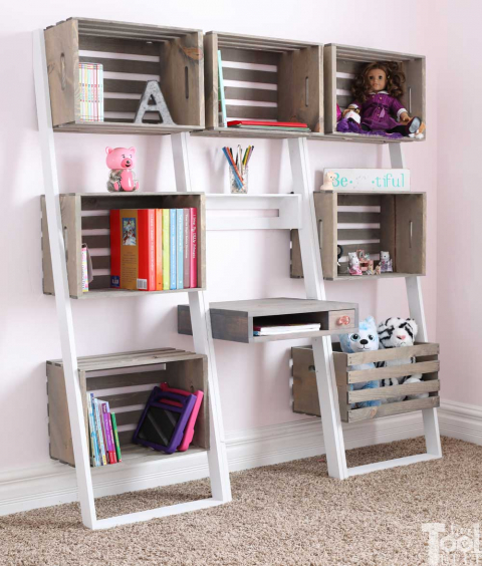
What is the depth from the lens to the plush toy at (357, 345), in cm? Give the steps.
Edges: (360, 321), (376, 406)
True size across the view ≈ 33.6 cm
Size in the image = √((376 − 360)² + (406 − 321)²) = 86 px
Focal length ≈ 800 px
Distance from the camera = focal length × true size ÷ size in the image = 800 × 33.6 ÷ 86 = 312.6 cm
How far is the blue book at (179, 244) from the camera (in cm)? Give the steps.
Edges: (179, 208), (179, 289)
True size across the view ≈ 26.2 cm
Size in the image = 289 − 208 = 81 px
Distance from the camera = focal length × true size ÷ size in the image = 800 × 26.2 ÷ 81 = 258.8 cm
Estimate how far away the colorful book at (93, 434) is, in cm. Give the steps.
Edges: (91, 393), (96, 466)
True size across the view ≈ 22.9 cm
Size in the image = √((96 − 91)² + (466 − 393)²) = 73 px
Distance from the camera = focal length × true size ÷ size in the image = 800 × 22.9 ÷ 73 = 251.0 cm
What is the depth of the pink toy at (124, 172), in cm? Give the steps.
Edges: (122, 147), (122, 191)
True size across the view ≈ 14.3 cm
Size in the image = 191 − 147 = 44 px
Distance from the camera = focal length × true size ÷ size in the image = 800 × 14.3 ÷ 44 = 260.0 cm
